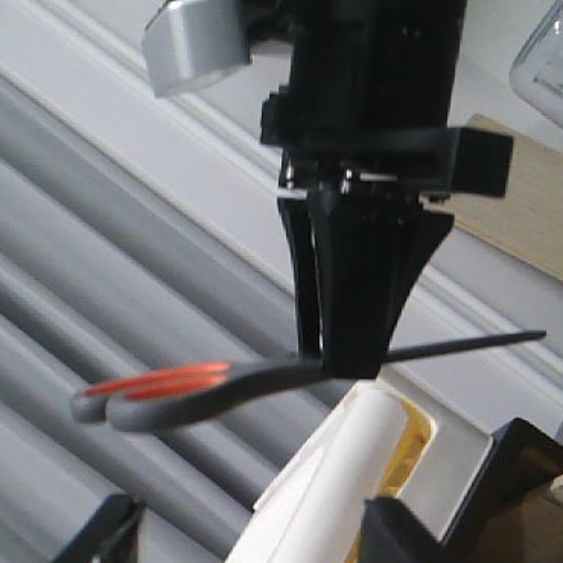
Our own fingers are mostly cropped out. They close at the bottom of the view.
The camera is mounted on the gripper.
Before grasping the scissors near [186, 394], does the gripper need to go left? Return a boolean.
True
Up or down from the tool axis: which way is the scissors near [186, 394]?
Move the gripper down.
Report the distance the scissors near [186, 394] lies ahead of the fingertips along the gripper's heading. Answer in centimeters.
Something like 13.0 centimeters.
